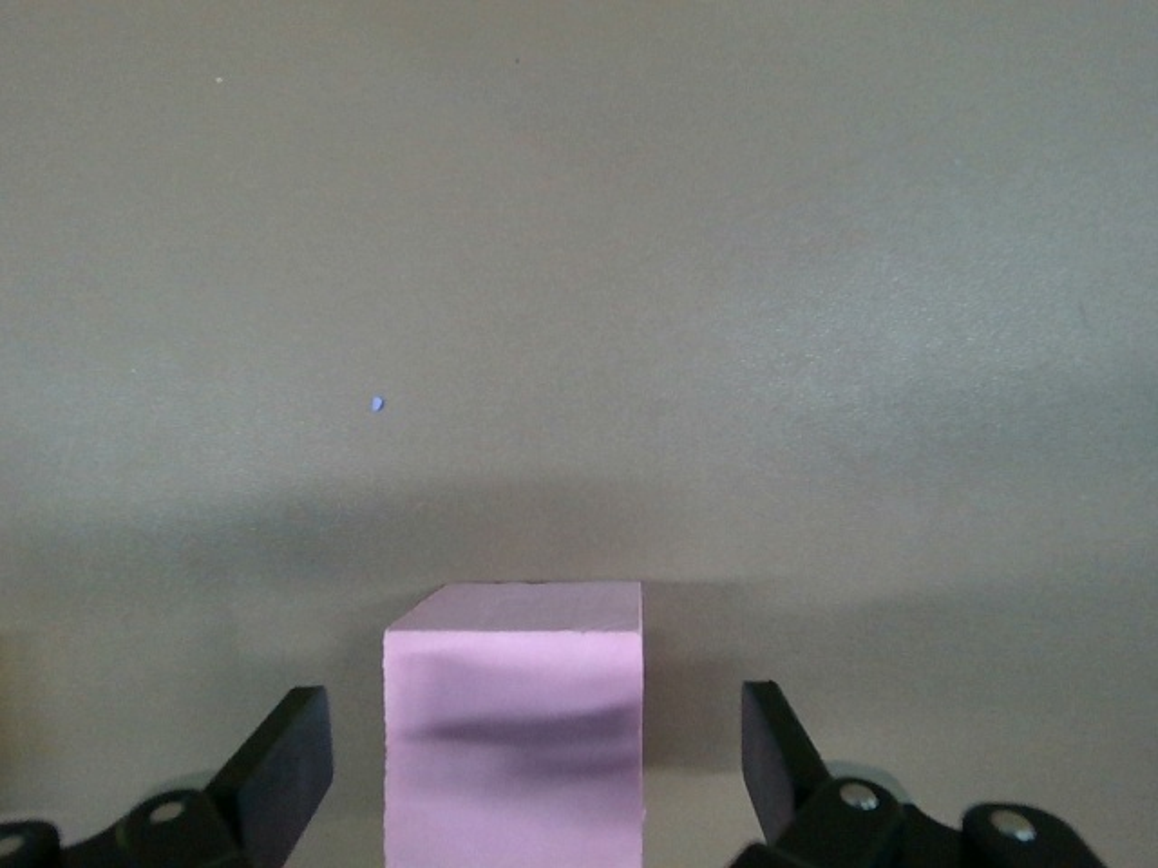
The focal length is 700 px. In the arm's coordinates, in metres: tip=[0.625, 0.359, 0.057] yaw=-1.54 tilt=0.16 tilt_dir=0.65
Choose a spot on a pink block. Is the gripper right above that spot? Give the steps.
Pink block: at (512, 679)
Going straight down, the gripper lands at: (538, 687)
Offset right in the picture ≈ -0.006 m
Offset up in the picture ≈ 0.002 m
Picture right, in the arm's axes = (cos(yaw), sin(yaw)) = (cos(-1.54), sin(-1.54)) = (0.031, -1.000)
Picture up, in the arm's axes = (-sin(yaw), cos(yaw)) = (1.000, 0.031)
Move = offset right × picture right + offset up × picture up = -0.006 × (0.031, -1.000) + 0.002 × (1.000, 0.031) = (0.002, 0.006) m
Target = tip + move = (0.625, 0.359) + (0.002, 0.006) = (0.627, 0.365) m
Length of the move = √(0.002² + 0.006²) = 0.006 m
Lined up (within 0.02 m)? 0.006 < 0.02, so yes
